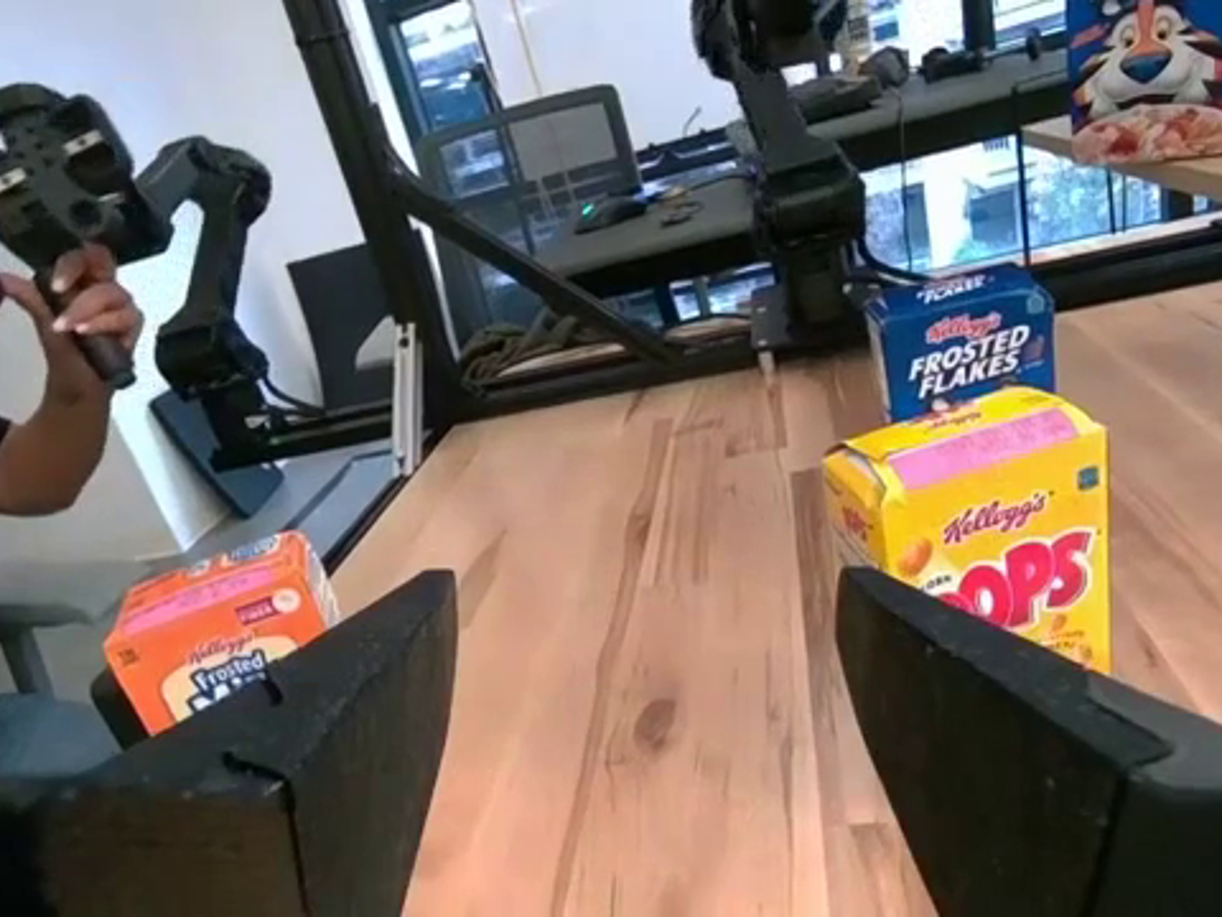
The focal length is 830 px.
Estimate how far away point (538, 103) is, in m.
1.828
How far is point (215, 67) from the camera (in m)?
3.205
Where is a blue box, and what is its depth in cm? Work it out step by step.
Pixel: (961, 329)
Edge pixels: (873, 358), (1053, 323)
Span in pixels = √((1053 - 873)² + (358 - 323)²) = 183 px
True span ≈ 7.9 cm
Distance from the camera = focal length × true span / span in pixels = 830 × 7.9 / 183 = 35.8 cm
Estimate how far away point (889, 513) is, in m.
0.237
